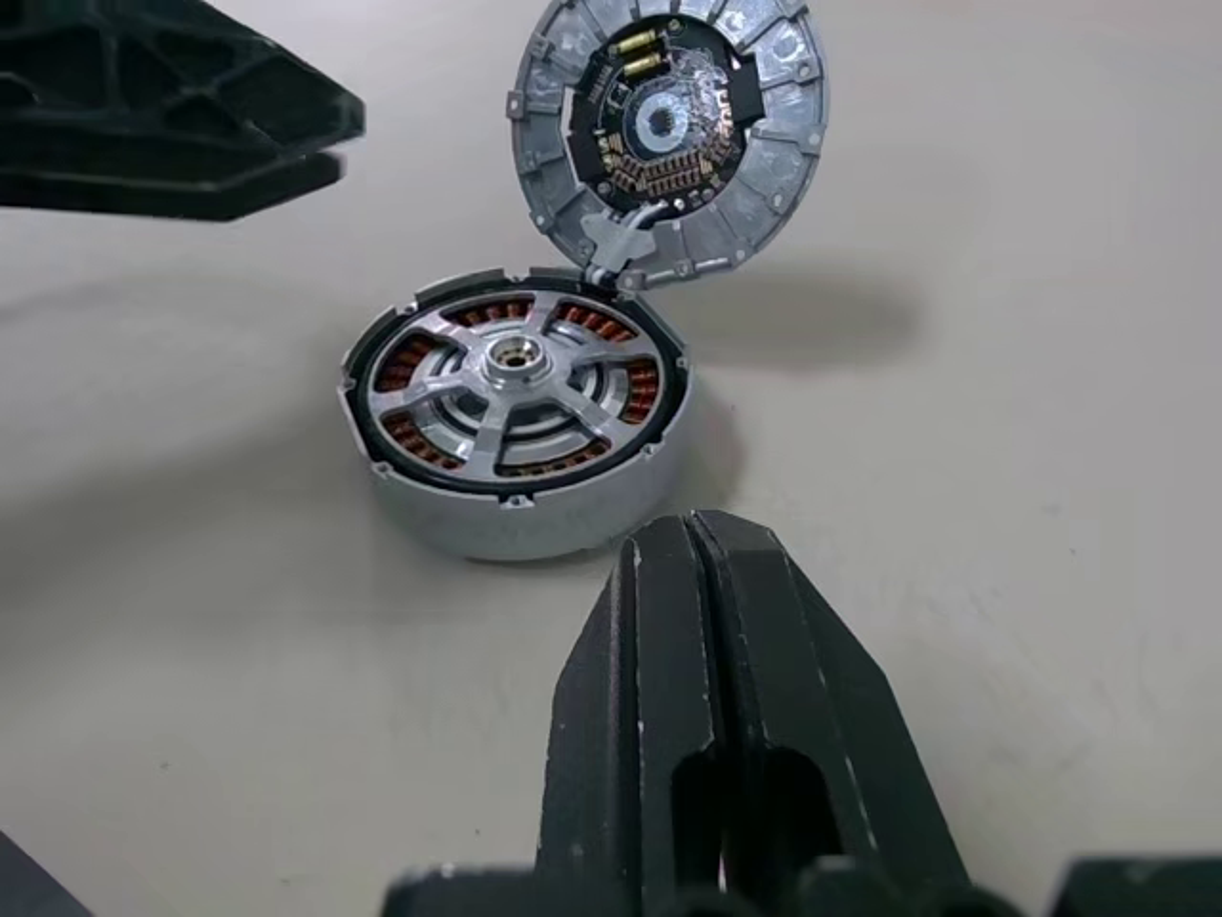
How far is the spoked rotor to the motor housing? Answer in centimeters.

4.7cm

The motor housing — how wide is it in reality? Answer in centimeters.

8.7cm

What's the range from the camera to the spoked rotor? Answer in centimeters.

20.2cm

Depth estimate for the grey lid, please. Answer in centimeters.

20.5cm

